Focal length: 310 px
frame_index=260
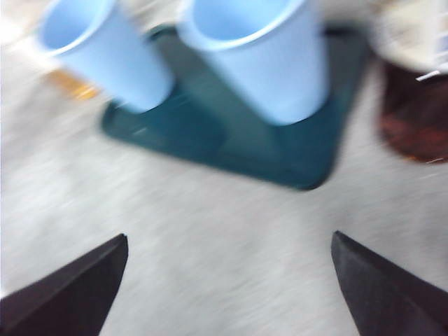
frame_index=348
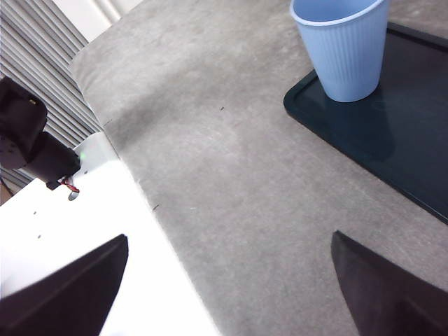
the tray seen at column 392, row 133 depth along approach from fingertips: 18.7 centimeters.
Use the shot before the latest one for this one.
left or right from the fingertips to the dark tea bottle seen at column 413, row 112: Right.
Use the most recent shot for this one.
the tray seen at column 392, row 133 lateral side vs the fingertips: Right.
